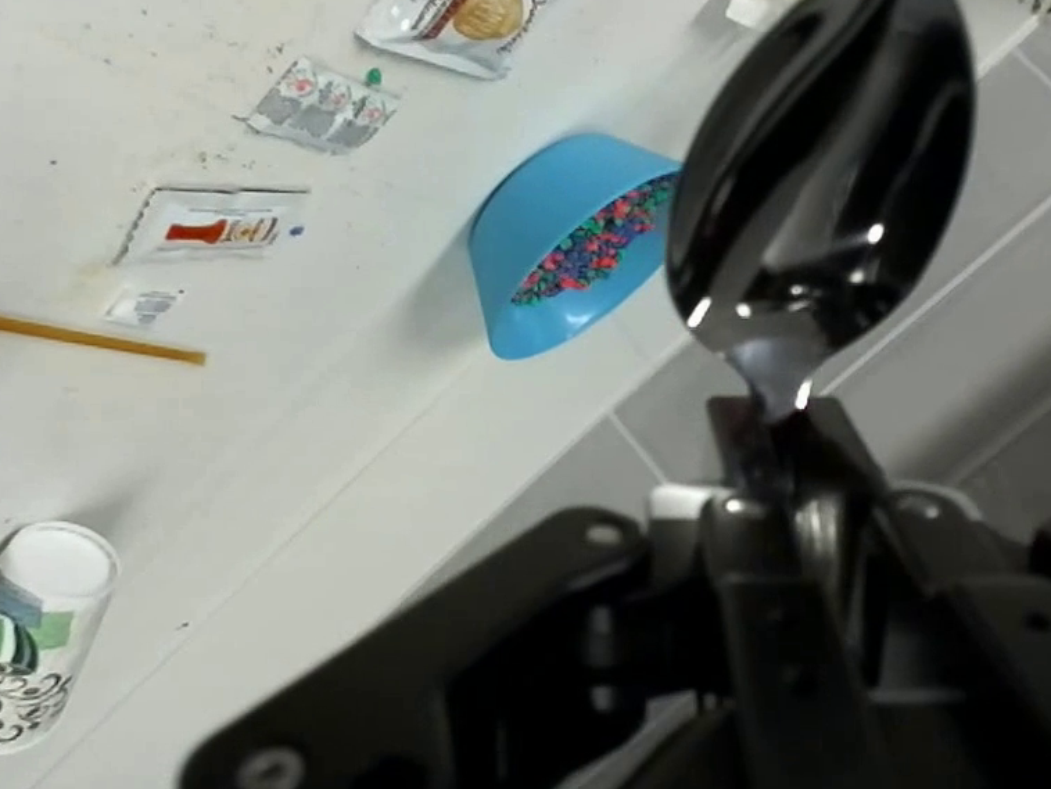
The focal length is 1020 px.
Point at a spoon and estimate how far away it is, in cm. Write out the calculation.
Position in the image: (834, 137)
Opposite edges: (688, 328), (964, 24)
Apparent span = sqrt((964 - 688)^2 + (328 - 24)^2) = 411 px
Actual span ≈ 6.0 cm
Depth = focal length * actual span / apparent span = 1020 * 6.0 / 411 = 14.9 cm
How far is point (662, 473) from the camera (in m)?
0.899
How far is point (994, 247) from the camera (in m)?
0.730
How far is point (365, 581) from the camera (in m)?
1.087
